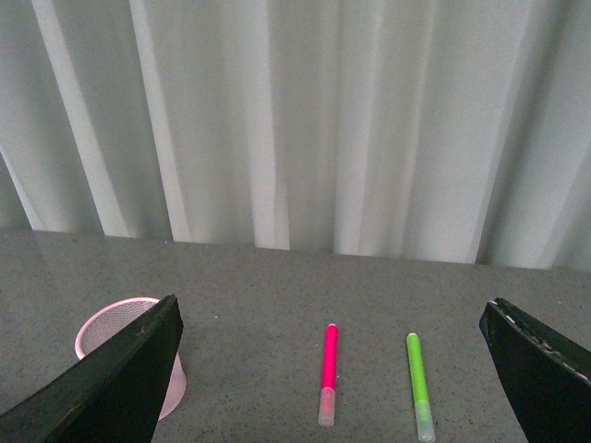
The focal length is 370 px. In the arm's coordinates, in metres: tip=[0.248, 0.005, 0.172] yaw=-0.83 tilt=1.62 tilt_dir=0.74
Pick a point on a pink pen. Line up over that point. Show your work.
Pink pen: at (331, 339)
Where the gripper would land: below the image
Gap right in the image ≈ 0.027 m
Gap up in the image ≈ 0.259 m
Image right, in the arm's axes = (cos(yaw), sin(yaw)) = (cos(-0.83), sin(-0.83)) = (0.675, -0.738)
Image up, in the arm's axes = (-sin(yaw), cos(yaw)) = (0.738, 0.675)
Move = gap right · image right + gap up · image up = 0.027 · (0.675, -0.738) + 0.259 · (0.738, 0.675) = (0.209, 0.155) m
New position = tip + move = (0.248, 0.005) + (0.209, 0.155) = (0.457, 0.160) m
Length of the move = √(0.209² + 0.155²) = 0.260 m
Already lined up (within 0.02 m)? 0.260 ≥ 0.02, so no
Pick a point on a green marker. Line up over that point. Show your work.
Green marker: at (423, 405)
Where the gripper would land: below the image
Gap right in the image ≈ 0.113 m
Gap up in the image ≈ 0.168 m
Image right, in the arm's axes = (cos(yaw), sin(yaw)) = (cos(-0.83), sin(-0.83)) = (0.675, -0.738)
Image up, in the arm's axes = (-sin(yaw), cos(yaw)) = (0.738, 0.675)
Move = gap right · image right + gap up · image up = 0.113 · (0.675, -0.738) + 0.168 · (0.738, 0.675) = (0.200, 0.030) m
New position = tip + move = (0.248, 0.005) + (0.200, 0.030) = (0.448, 0.035) m
Length of the move = √(0.200² + 0.030²) = 0.202 m
Already lined up (within 0.02 m)? 0.202 ≥ 0.02, so no
